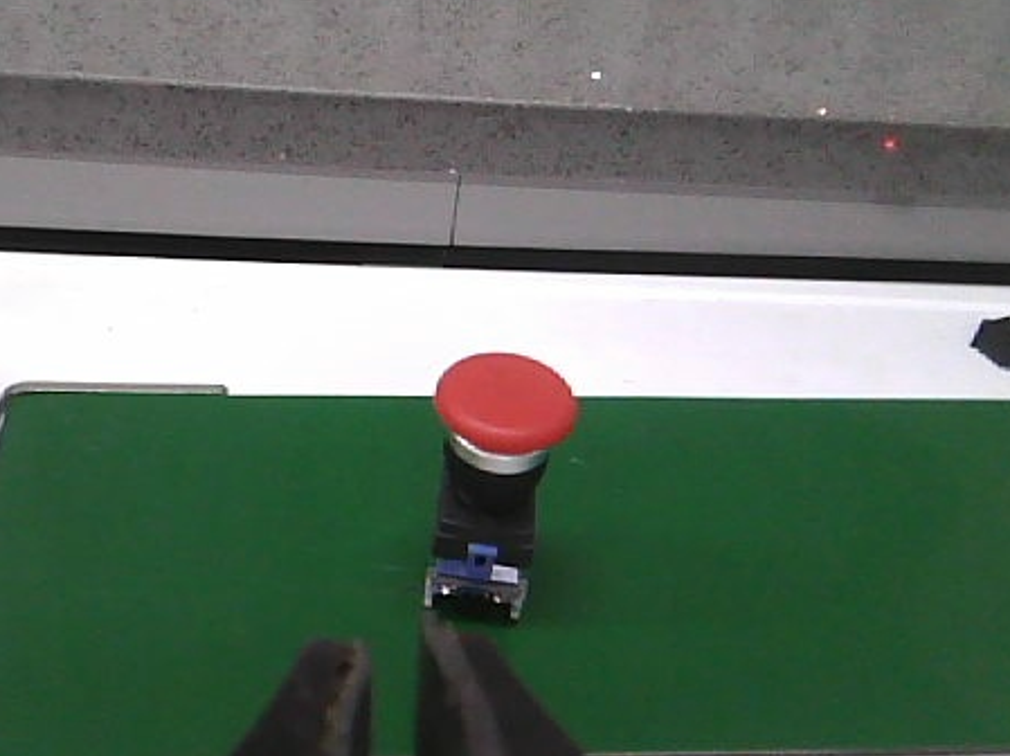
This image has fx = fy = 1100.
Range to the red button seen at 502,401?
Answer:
About 29.2 cm.
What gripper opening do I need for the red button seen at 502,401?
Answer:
The red button seen at 502,401: about 3.7 cm.
